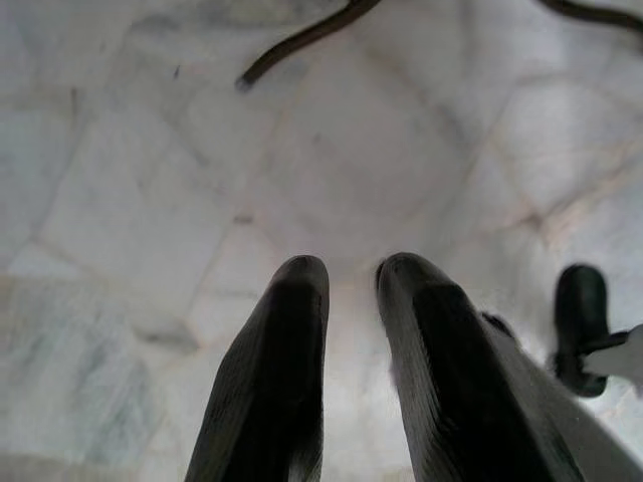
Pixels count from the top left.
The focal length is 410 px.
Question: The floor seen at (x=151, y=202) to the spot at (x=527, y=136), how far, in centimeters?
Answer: about 65.5 centimeters

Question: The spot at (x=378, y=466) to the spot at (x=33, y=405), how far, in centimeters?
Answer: about 63.8 centimeters

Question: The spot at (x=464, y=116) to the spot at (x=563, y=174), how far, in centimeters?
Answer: about 17.7 centimeters

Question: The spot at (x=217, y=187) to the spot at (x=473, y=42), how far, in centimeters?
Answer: about 48.7 centimeters

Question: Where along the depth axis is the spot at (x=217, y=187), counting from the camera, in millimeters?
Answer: about 706 millimeters

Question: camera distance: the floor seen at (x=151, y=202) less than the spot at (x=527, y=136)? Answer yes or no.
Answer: no

